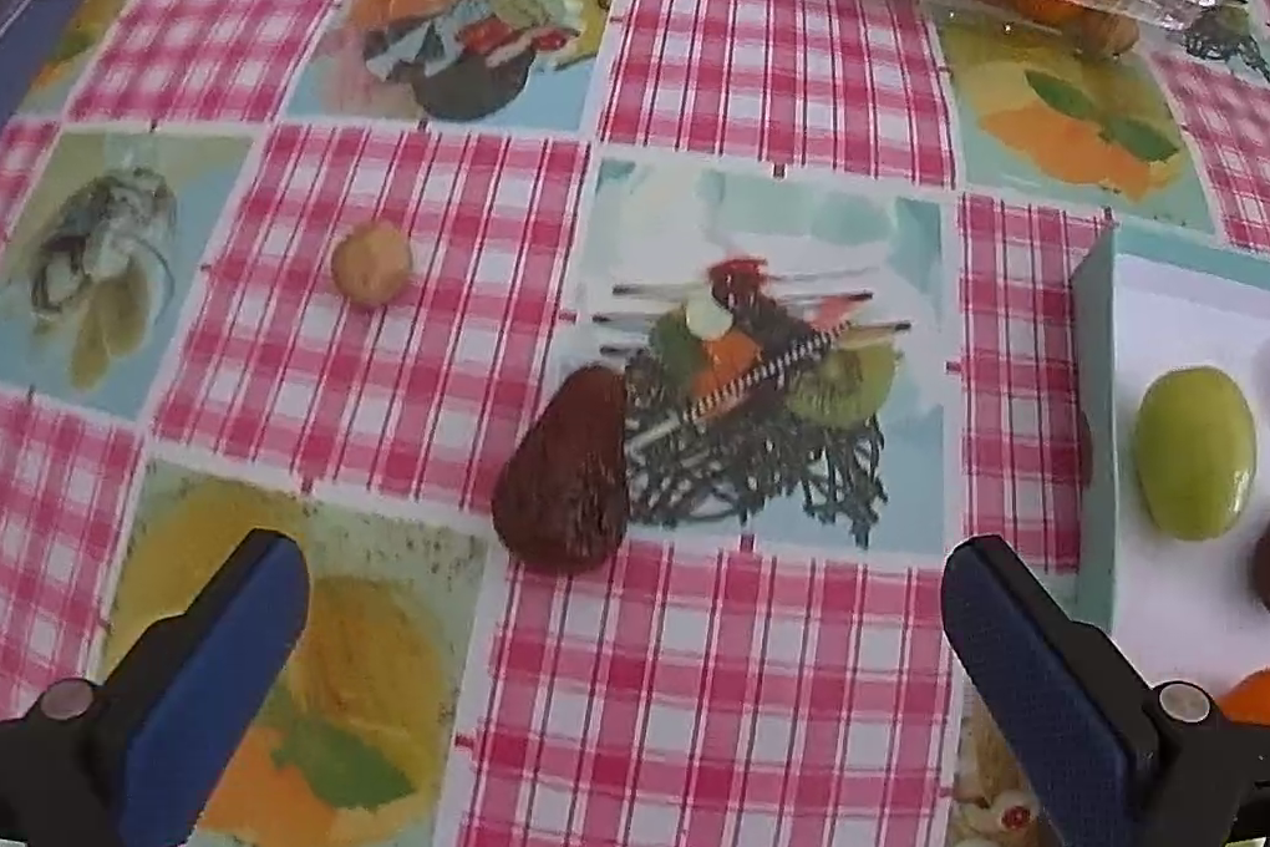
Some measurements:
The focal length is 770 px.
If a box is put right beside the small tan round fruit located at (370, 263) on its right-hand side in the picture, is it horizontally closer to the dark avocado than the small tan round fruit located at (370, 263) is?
yes
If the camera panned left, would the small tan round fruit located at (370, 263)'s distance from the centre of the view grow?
no
